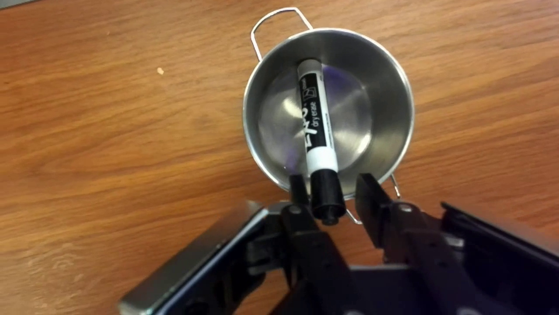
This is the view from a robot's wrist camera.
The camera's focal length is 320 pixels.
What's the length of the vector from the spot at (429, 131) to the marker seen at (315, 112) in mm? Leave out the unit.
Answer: 113
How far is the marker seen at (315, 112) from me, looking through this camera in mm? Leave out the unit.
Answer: 180
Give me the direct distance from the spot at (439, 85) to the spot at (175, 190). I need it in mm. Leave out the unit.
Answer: 217
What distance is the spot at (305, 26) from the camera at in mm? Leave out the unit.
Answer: 241
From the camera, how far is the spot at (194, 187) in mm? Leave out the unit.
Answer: 248
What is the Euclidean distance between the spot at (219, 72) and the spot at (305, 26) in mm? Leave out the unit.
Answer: 74
